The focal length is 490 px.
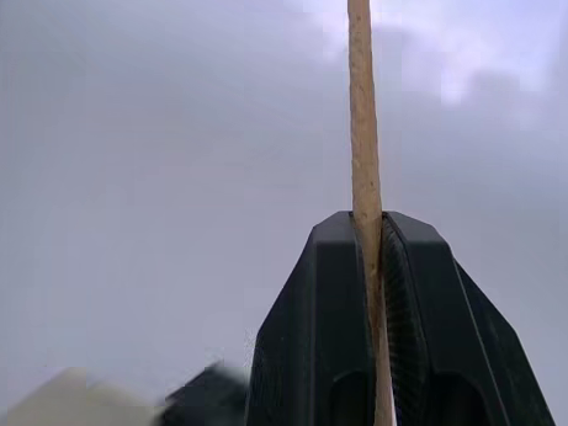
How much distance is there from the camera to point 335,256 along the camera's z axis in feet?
0.238

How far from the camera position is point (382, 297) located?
0.285ft

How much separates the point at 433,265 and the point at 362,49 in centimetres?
5.4

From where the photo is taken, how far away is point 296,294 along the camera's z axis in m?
0.069

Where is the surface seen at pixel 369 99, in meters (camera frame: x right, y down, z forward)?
(0.018, -0.024, 0.101)

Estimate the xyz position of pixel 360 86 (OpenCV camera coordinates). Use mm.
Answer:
(16, -27, 102)

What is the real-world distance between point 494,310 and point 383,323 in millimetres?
24

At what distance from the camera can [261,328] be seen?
6.9cm

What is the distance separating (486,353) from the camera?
0.062 metres

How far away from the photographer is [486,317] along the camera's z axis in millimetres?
67

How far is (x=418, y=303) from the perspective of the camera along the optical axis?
0.068 m

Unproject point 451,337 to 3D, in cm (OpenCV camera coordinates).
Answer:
(2.2, 1.7, 6.4)

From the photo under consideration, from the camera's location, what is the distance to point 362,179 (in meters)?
0.097

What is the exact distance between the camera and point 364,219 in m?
0.092
